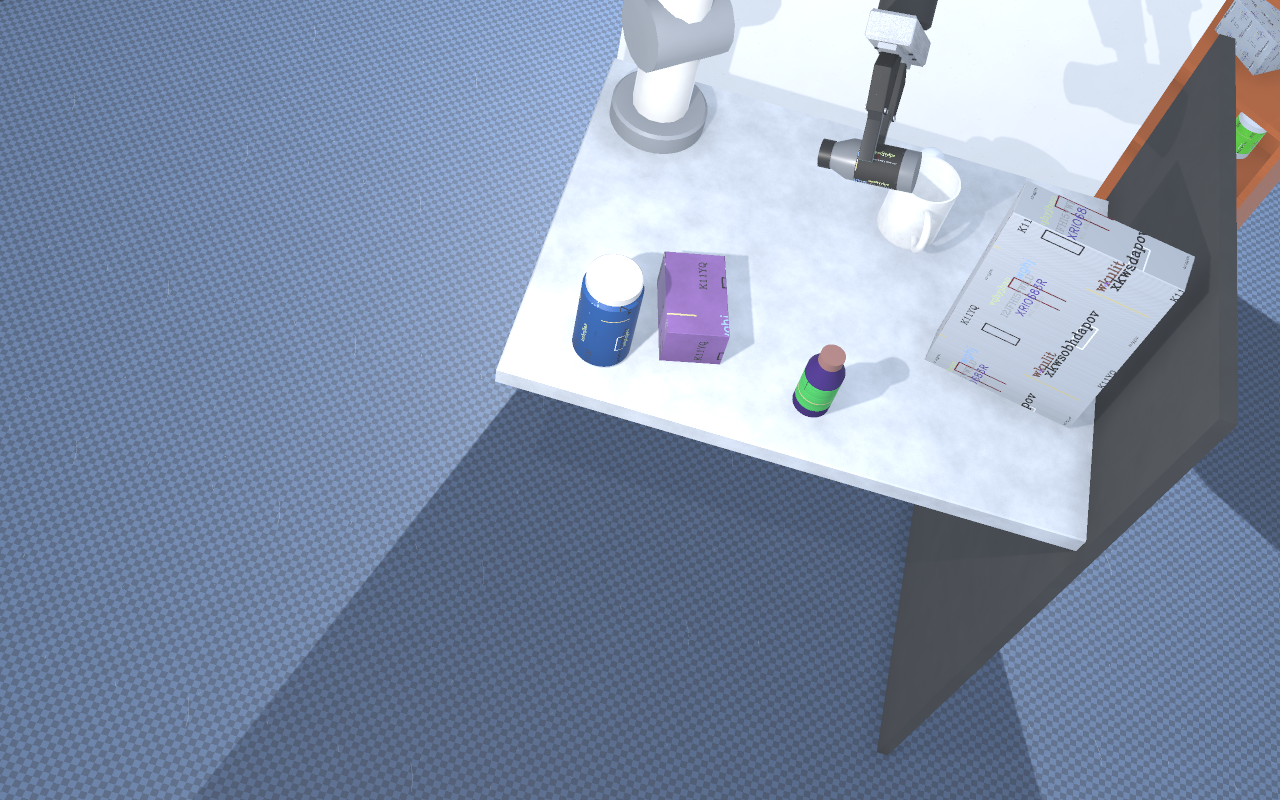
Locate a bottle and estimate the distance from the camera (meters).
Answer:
(820, 381), 1.524 meters

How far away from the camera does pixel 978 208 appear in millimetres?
1807

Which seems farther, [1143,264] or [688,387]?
[688,387]

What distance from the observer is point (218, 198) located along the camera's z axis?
2662mm

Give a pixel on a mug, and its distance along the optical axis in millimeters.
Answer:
(916, 214), 1692 millimeters

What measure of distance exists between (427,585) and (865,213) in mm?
1035

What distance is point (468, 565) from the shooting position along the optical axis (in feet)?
7.619

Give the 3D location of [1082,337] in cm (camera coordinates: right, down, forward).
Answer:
(51.2, -7.2, 150.4)

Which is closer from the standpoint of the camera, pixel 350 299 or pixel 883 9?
pixel 883 9

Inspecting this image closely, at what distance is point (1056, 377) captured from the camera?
1573 millimetres

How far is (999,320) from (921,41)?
1.218 ft

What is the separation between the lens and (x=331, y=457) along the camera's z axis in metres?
2.394

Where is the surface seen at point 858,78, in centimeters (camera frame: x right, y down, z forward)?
(32.3, -47.5, 192.2)

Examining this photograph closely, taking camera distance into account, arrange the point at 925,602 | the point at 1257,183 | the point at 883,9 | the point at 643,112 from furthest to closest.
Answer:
the point at 1257,183 → the point at 925,602 → the point at 643,112 → the point at 883,9

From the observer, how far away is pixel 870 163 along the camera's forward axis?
1345 mm

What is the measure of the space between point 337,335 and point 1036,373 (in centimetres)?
143.4

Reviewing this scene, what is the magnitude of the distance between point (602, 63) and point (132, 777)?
5.996 feet

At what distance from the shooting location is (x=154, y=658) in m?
2.156

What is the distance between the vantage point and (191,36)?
288.0cm
